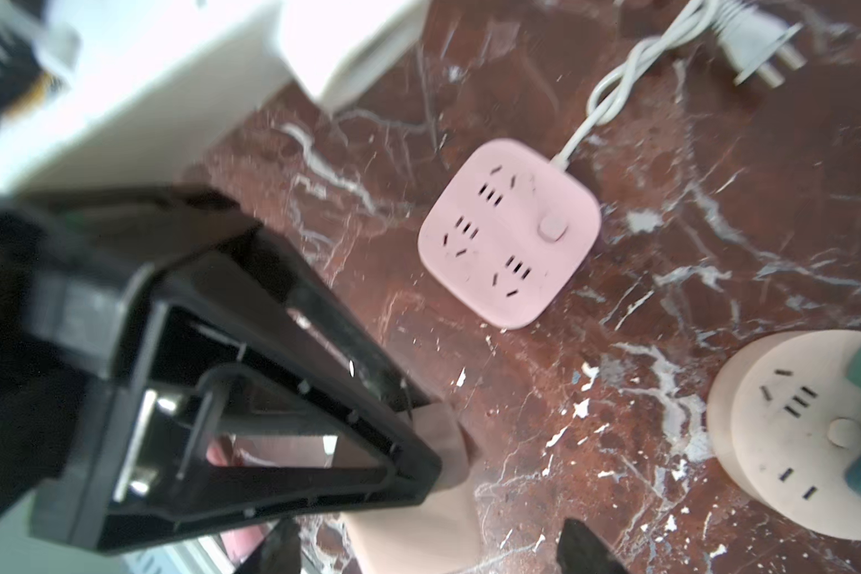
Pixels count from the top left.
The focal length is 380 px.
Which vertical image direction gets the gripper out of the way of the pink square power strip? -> down
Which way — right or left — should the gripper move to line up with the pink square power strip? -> right
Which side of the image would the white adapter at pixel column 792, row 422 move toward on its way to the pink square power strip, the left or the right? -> left
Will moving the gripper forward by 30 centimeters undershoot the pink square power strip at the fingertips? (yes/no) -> No
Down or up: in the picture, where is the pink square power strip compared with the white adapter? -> up
